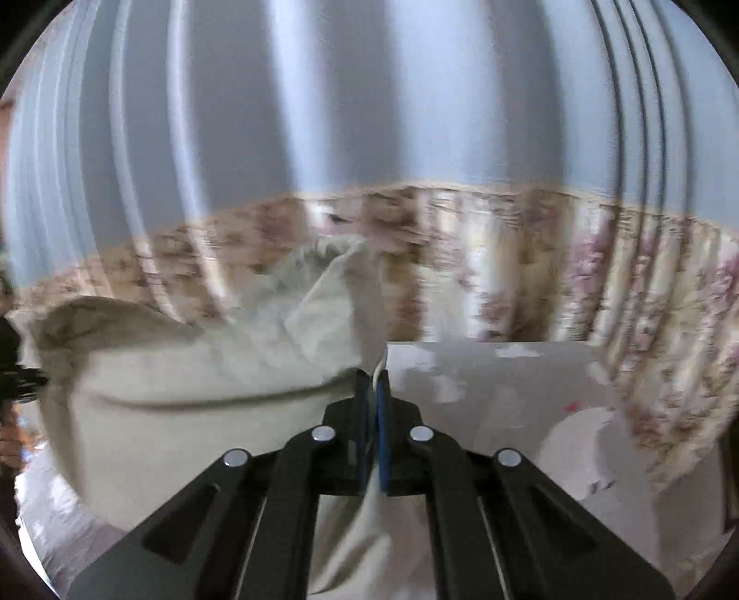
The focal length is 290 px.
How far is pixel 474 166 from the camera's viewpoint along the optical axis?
0.34 metres

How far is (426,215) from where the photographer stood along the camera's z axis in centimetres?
46.5

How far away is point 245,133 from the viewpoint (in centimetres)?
40.9

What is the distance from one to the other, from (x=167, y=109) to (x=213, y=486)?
0.71 metres

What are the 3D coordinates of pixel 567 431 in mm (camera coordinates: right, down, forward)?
(241, 157, 259)

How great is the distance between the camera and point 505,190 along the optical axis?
33.4 cm

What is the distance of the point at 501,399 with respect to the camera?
33.1cm

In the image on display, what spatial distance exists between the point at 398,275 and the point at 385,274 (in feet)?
0.09

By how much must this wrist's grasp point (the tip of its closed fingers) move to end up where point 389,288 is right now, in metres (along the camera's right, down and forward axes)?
(0.035, -0.065, 0.405)

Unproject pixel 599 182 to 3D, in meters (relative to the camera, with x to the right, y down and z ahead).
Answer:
(0.329, -0.174, 0.280)

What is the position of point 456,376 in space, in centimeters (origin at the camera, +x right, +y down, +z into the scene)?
(12.2, 10.4, 38.2)

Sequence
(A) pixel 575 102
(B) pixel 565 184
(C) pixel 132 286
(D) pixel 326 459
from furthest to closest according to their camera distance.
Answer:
(C) pixel 132 286
(B) pixel 565 184
(A) pixel 575 102
(D) pixel 326 459

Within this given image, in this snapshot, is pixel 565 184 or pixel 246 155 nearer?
pixel 565 184

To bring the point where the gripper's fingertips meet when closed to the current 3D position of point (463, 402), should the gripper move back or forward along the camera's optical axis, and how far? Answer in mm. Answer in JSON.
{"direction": "forward", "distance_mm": 211}

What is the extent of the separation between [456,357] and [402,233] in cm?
23.3

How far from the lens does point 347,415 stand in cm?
9.4

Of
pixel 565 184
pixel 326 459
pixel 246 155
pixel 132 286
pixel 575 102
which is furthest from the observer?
pixel 132 286

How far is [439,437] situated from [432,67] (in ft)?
1.48

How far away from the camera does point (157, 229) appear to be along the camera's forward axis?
50.3 centimetres

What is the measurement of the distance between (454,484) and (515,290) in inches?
16.94

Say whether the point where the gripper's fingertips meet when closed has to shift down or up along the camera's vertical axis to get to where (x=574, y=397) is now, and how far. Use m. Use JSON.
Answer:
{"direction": "down", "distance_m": 0.092}

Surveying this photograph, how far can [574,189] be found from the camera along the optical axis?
0.34 metres

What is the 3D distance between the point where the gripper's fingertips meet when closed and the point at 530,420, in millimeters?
277

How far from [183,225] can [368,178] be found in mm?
449

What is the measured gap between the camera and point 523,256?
45.6 centimetres

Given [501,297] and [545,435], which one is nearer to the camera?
[545,435]

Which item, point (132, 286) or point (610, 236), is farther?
point (132, 286)
